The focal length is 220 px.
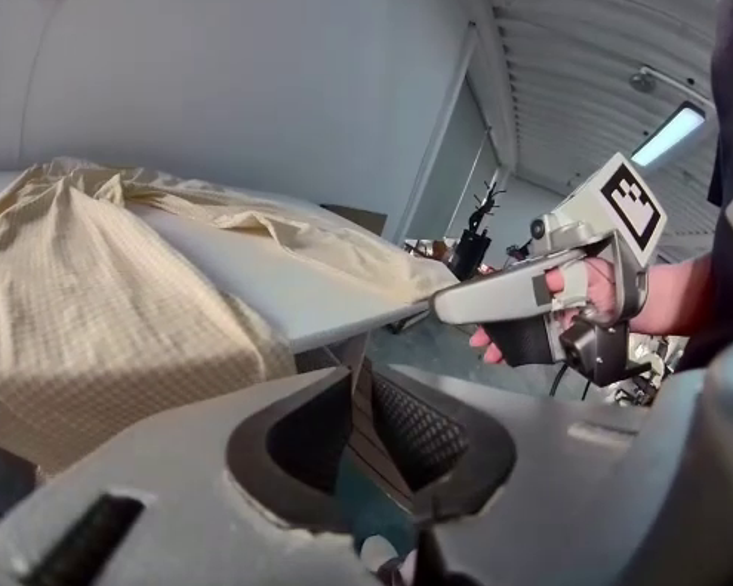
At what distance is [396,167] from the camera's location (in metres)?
1.260

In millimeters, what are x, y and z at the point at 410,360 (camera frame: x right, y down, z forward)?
(375, 574, 1885)

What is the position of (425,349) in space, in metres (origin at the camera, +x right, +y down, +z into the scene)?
(0.551, 0.539, 2.077)

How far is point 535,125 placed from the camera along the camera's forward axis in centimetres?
213.7

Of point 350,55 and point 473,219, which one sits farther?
point 473,219

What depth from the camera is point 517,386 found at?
1.947 metres

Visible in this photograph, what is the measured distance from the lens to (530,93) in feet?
5.255

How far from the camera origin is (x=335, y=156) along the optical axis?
0.885 metres

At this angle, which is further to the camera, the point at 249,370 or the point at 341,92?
the point at 341,92

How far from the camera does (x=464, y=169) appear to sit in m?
2.543

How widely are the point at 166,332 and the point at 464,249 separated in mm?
3091

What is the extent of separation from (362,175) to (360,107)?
34.8 cm

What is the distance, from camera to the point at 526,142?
2710 millimetres

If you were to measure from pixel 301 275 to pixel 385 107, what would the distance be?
46.30 inches

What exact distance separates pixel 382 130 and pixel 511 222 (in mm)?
3876

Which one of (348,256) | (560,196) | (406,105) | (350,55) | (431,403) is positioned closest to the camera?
(431,403)

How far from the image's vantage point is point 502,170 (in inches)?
144.20

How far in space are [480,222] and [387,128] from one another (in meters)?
2.047

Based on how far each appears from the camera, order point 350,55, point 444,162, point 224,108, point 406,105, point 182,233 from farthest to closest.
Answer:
point 444,162 > point 406,105 > point 350,55 > point 224,108 > point 182,233

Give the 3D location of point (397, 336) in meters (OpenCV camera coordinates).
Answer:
(0.295, 0.417, 2.133)

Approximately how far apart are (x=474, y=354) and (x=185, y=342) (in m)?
2.539

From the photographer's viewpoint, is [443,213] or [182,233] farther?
[443,213]

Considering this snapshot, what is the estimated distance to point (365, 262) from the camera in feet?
1.035
